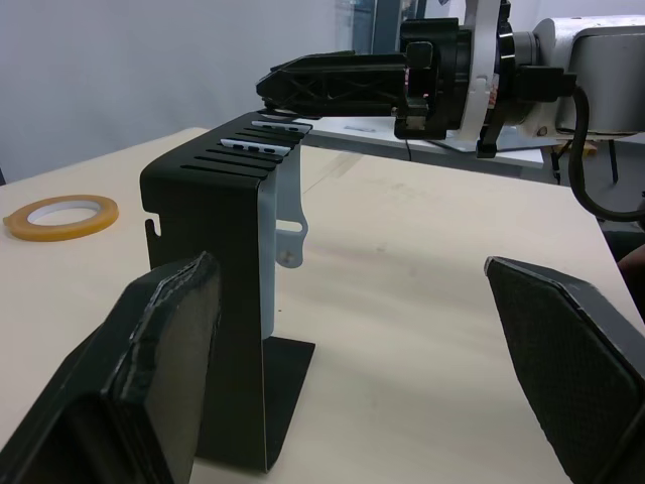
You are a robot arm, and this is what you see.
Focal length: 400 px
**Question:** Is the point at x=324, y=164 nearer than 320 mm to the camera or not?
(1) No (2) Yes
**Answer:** 1

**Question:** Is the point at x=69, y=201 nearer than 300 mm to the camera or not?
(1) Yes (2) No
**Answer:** 2

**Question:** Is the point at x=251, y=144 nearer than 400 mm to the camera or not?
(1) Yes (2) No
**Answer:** 1

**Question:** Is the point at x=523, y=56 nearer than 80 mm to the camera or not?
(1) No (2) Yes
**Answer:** 1

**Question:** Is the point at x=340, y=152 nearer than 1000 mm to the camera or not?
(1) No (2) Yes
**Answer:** 2

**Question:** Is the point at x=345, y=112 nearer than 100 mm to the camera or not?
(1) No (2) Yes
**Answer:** 1

